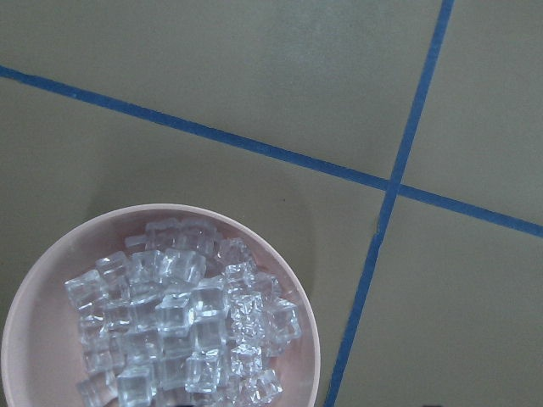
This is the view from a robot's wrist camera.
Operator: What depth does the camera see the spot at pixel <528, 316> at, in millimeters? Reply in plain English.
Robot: From where the picture was taken, the spot at pixel <528, 316> is about 357 millimeters away.
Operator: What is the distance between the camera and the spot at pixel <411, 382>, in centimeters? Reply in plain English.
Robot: From where the picture was taken, the spot at pixel <411, 382> is about 35 centimeters away.
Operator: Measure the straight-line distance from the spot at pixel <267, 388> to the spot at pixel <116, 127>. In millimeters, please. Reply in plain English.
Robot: distance from the spot at pixel <267, 388> to the spot at pixel <116, 127> is roughly 251 millimeters
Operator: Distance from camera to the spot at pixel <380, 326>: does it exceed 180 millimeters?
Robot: Yes
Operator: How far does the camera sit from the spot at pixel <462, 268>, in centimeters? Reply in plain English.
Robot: From the lens, the spot at pixel <462, 268> is about 35 centimeters away.
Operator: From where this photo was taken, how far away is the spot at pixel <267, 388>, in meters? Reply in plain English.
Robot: From where the picture was taken, the spot at pixel <267, 388> is about 0.30 meters away.
